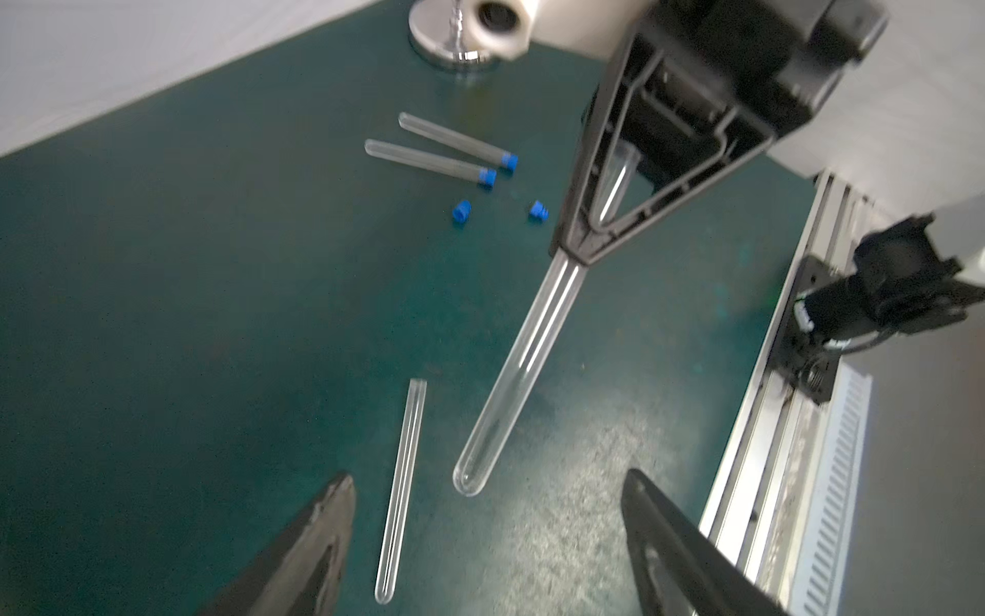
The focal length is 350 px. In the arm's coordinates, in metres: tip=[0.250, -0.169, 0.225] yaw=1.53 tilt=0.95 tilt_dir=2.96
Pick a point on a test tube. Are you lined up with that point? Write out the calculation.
Test tube: at (385, 150)
Where the gripper would land, going straight down: (439, 486)
Offset right in the picture ≈ -0.086 m
Offset up in the picture ≈ 0.349 m
Picture right, in the arm's axes = (cos(yaw), sin(yaw)) = (cos(1.53), sin(1.53)) = (0.041, 0.999)
Picture up, in the arm's axes = (-sin(yaw), cos(yaw)) = (-0.999, 0.041)
Move = offset right · picture right + offset up · picture up = -0.086 · (0.041, 0.999) + 0.349 · (-0.999, 0.041) = (-0.352, -0.072) m
New position = tip + move = (0.250, -0.169) + (-0.352, -0.072) = (-0.102, -0.241) m
Length of the move = √((-0.352)² + (-0.072)²) = 0.359 m
Lined up (within 0.02 m)? 0.359 ≥ 0.02, so no
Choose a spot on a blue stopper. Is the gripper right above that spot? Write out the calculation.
Blue stopper: at (459, 214)
Where the gripper would land, going straight down: (439, 486)
Offset right in the picture ≈ 0.009 m
Offset up in the picture ≈ 0.261 m
Picture right, in the arm's axes = (cos(yaw), sin(yaw)) = (cos(1.53), sin(1.53)) = (0.041, 0.999)
Picture up, in the arm's axes = (-sin(yaw), cos(yaw)) = (-0.999, 0.041)
Move = offset right · picture right + offset up · picture up = 0.009 · (0.041, 0.999) + 0.261 · (-0.999, 0.041) = (-0.260, 0.020) m
New position = tip + move = (0.250, -0.169) + (-0.260, 0.020) = (-0.010, -0.149) m
Length of the move = √((-0.260)² + 0.020²) = 0.261 m
Lined up (within 0.02 m)? 0.261 ≥ 0.02, so no
